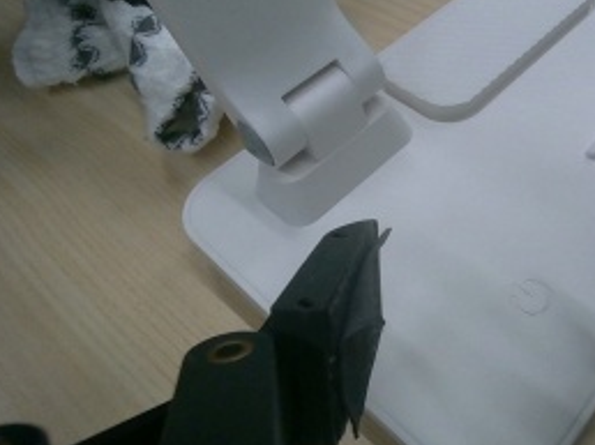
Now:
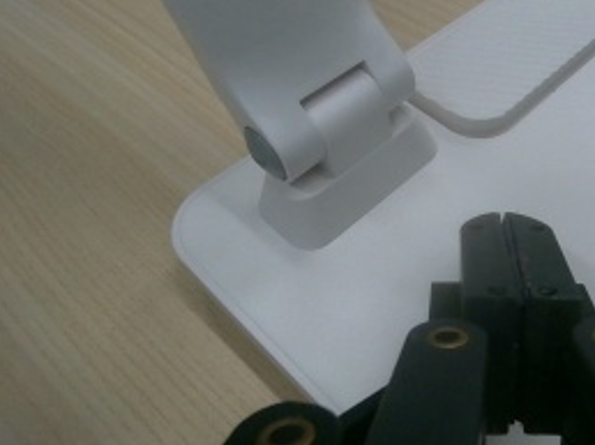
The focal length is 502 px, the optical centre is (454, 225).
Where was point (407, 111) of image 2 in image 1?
[381, 101]
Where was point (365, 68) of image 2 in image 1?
[338, 65]
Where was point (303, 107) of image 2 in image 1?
[284, 102]
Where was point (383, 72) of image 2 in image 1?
[355, 68]
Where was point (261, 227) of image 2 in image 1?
[259, 209]
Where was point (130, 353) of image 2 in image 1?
[153, 322]
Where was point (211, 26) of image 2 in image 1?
[201, 38]
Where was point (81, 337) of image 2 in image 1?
[112, 311]
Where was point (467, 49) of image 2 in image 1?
[439, 42]
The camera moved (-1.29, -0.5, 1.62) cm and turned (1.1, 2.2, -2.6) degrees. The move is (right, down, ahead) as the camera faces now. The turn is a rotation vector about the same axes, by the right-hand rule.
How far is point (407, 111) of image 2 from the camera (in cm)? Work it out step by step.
Same point in image 1: (381, 101)
Lens distortion: small
Without the rotation = (381, 101) rotated by (-1.1, -2.2, 2.6) degrees = (367, 107)
Parallax in x = 367 − 407 = -40 px
Pixels from centre = 367 − 454 = -87 px
Depth = (focal length × move right − pixels from centre × move ahead) / parallax = (502 × (-1.29) − (-87) × 1.62) / (-40) = (-647.58 − (-140.94)) / (-40) = -506.64 / (-40) = 12.7 cm
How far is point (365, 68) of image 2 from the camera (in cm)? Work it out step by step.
Same point in image 1: (338, 65)
Lens distortion: small
Without the rotation = (338, 65) rotated by (-1.1, -2.2, 2.6) degrees = (325, 69)
Parallax in x = 325 − 365 = -40 px
Pixels from centre = 325 − 454 = -129 px
Depth = (focal length × move right − pixels from centre × move ahead) / parallax = (502 × (-1.29) − (-129) × 1.62) / (-40) = (-647.58 − (-208.98)) / (-40) = -438.6 / (-40) = 11.0 cm
